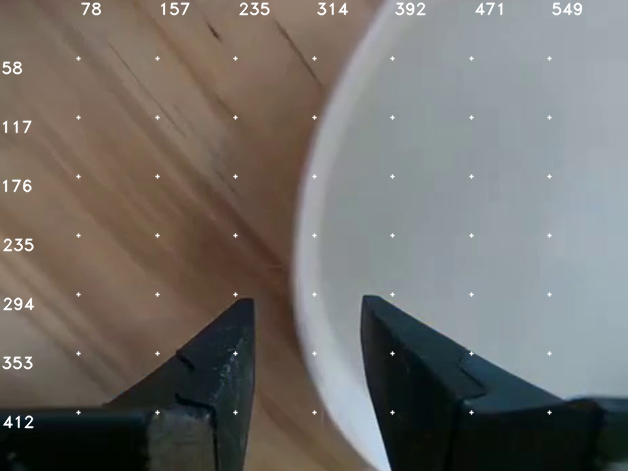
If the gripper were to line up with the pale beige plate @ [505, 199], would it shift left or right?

right

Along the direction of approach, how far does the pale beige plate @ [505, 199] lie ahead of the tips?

3.5cm

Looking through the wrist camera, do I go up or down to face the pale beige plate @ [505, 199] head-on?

up

